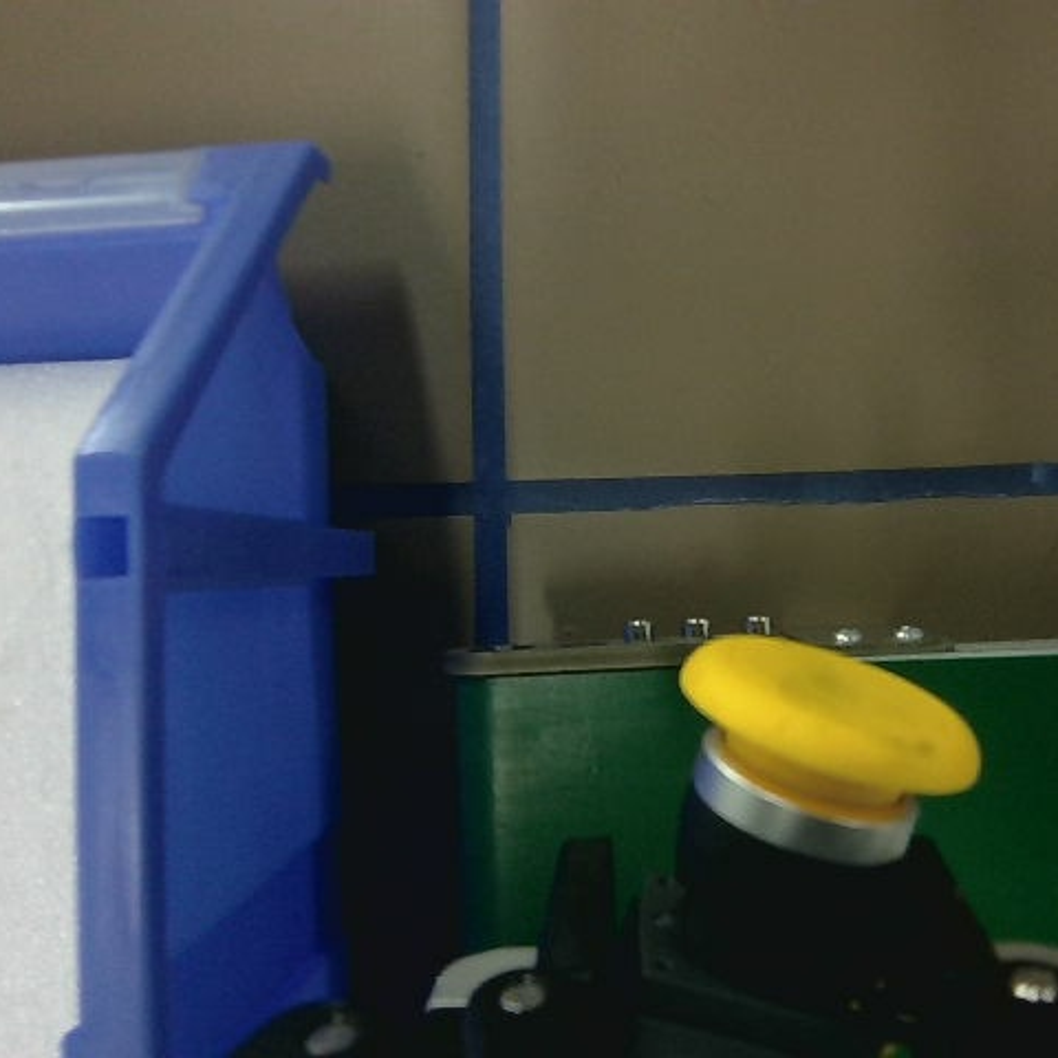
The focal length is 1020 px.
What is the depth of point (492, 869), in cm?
23.0
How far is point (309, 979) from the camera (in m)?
0.258
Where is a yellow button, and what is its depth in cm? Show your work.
Pixel: (827, 728)
Endpoints: (679, 675), (970, 784)
Span in the image = sqrt((970 - 679)^2 + (784 - 675)^2) = 311 px
True span: about 4.1 cm
Depth = focal length * true span / span in the image = 1020 * 4.1 / 311 = 13.4 cm
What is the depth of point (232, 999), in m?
0.210
